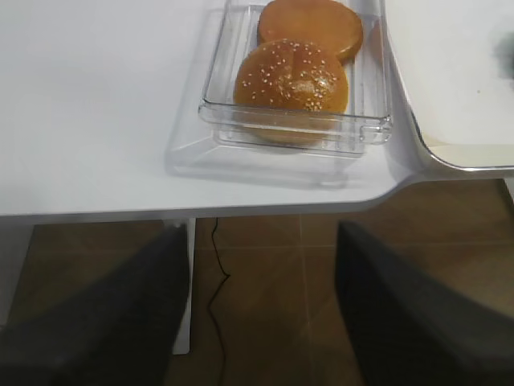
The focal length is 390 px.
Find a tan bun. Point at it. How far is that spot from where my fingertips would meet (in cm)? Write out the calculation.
Where the fingertips would meet: at (261, 265), depth ≈ 12.1 cm
Tan bun: at (325, 23), depth ≈ 34.9 cm
Forward = object depth − fingertip depth = 34.9 − 12.1 = 22.8 cm
Right of the fingertips ≈ 5.8 cm
Down from the fingertips ≈ -16.1 cm
Distance = √(forward² + right² + down²) = √(22.8² + 5.8² + (-16.1)²) = 28.5 cm
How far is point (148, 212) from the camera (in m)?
0.290
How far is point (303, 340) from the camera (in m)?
0.991
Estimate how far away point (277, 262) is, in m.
1.095
